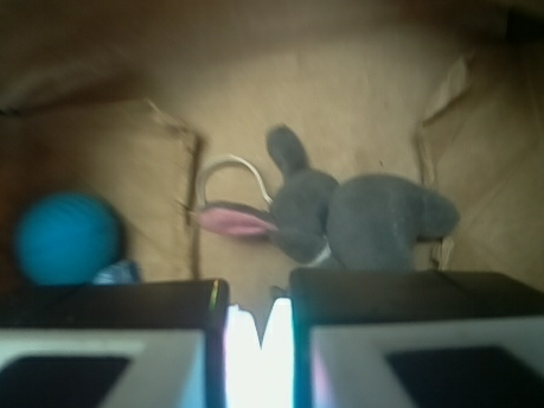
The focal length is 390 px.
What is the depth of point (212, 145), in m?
0.176
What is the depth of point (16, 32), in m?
0.135
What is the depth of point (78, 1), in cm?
13.8
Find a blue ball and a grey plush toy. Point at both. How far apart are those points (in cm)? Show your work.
Blue ball: pixel (69, 233), depth ~ 14.9 cm
Grey plush toy: pixel (301, 216), depth ~ 15.0 cm
Gap across the image ~ 9.0 cm
Depth gap = 15.0 - 14.9 = 0.1 cm
Distance = sqrt(gap across the image**2 + depth gap**2) = sqrt(9.0**2 + 0.1**2) = 9.0 cm
